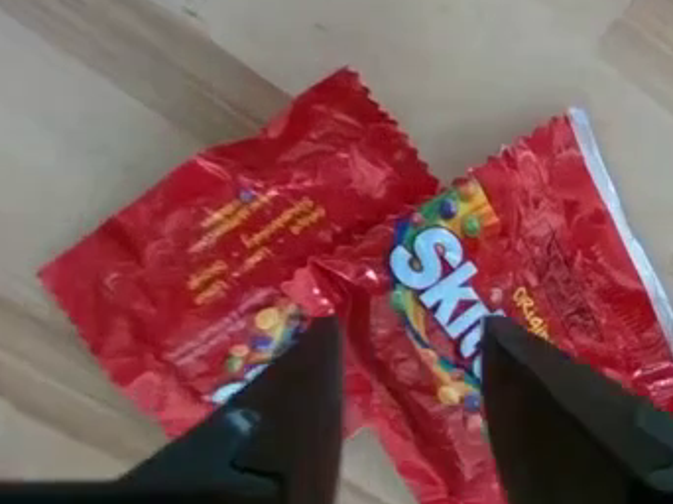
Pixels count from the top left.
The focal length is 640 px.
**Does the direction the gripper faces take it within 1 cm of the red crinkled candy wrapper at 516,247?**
Nope

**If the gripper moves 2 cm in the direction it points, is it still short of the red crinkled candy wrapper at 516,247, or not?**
Yep

